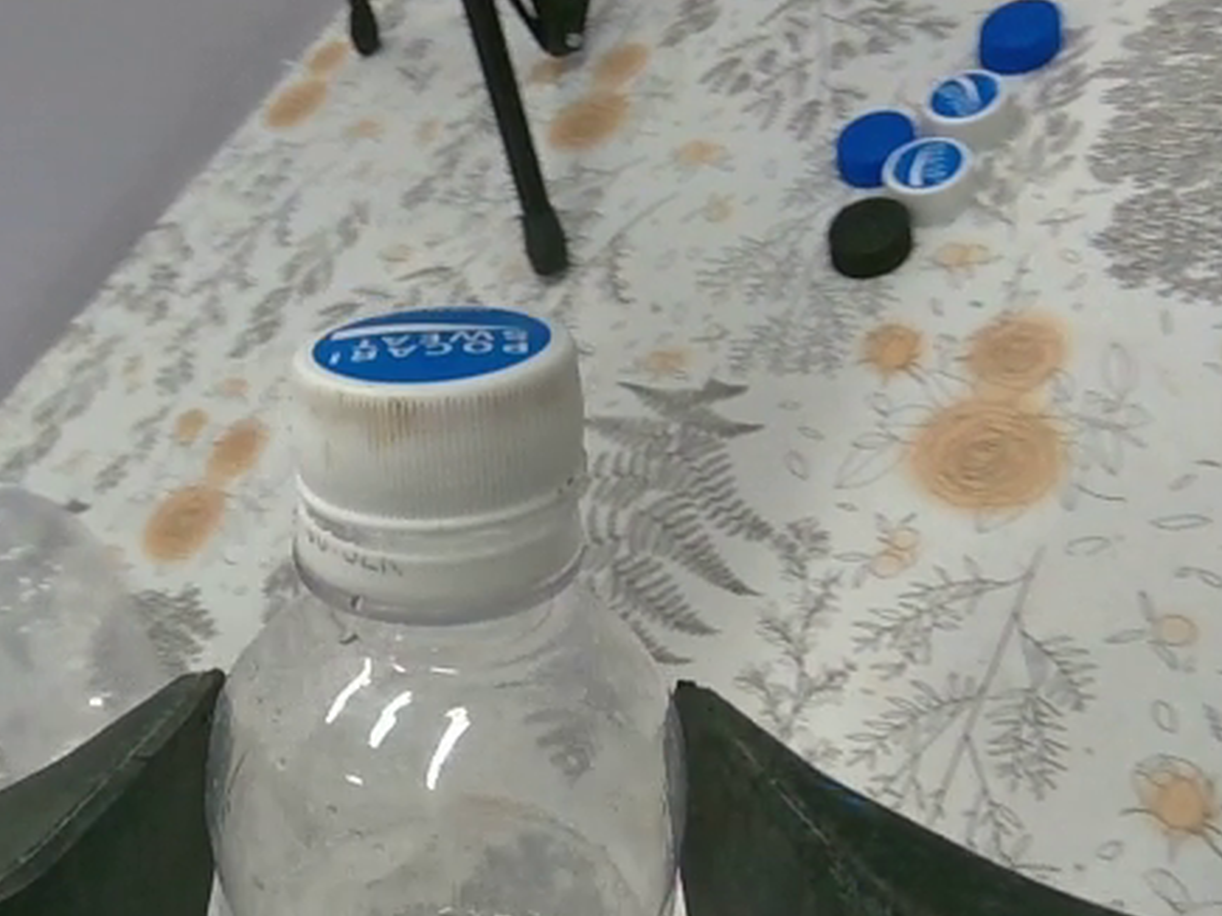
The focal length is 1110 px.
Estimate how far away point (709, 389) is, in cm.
40.0
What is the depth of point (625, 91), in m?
0.513
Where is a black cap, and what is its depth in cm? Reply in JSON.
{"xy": [872, 234], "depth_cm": 39.3}
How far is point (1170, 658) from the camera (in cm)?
29.0
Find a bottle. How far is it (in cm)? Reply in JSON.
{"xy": [448, 774], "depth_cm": 11.7}
